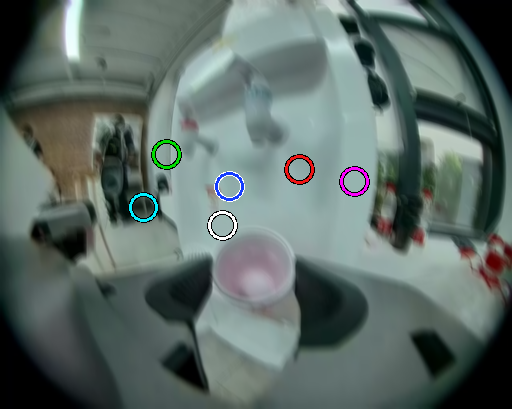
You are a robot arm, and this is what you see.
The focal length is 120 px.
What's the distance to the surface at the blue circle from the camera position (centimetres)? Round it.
17 cm
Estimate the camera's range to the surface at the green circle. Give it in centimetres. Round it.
163 cm
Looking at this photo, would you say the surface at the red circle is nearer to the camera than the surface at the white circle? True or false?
true
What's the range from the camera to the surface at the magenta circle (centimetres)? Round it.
8 cm
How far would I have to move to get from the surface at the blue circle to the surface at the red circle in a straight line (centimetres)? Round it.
10 cm
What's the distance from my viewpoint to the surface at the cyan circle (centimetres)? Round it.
178 cm
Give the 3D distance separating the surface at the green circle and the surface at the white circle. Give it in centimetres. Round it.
215 cm
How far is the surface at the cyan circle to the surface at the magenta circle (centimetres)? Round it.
278 cm
